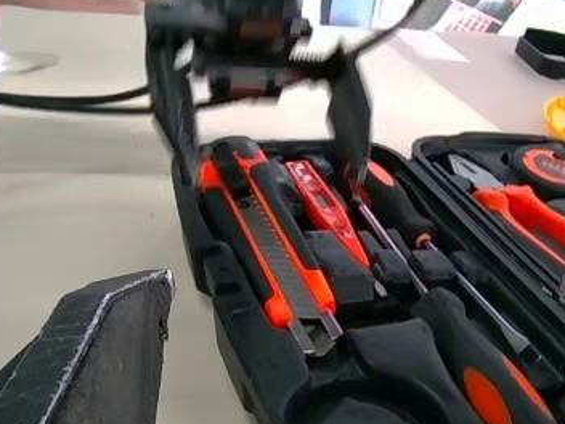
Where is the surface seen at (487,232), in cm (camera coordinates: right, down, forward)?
(10.9, 1.0, 33.1)

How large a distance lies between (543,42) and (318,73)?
0.54 meters

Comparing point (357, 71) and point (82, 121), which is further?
point (82, 121)

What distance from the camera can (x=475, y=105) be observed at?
0.60 m

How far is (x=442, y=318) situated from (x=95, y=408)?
215mm

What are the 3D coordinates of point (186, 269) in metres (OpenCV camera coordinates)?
(-0.046, 0.028, 0.318)

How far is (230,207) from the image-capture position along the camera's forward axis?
1.030 ft

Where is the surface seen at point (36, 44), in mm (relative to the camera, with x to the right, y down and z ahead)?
(-208, -142, 572)

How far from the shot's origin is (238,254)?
28.9cm

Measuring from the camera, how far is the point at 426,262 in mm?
300

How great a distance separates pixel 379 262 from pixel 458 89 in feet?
1.26

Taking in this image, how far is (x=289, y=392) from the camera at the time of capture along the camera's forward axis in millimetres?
223

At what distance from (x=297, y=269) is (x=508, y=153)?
0.712 feet

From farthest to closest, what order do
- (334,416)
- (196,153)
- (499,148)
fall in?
(499,148) > (196,153) > (334,416)

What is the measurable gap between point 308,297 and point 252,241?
45 millimetres

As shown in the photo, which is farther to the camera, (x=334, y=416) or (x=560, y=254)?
(x=560, y=254)

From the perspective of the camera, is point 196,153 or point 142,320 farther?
point 196,153

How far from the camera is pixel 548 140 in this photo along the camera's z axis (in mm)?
454

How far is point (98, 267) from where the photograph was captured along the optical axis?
1.015 ft

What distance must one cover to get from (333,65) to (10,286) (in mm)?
197

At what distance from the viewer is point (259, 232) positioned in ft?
0.98

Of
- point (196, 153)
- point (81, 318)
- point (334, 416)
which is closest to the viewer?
point (81, 318)

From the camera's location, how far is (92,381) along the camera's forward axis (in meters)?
0.07
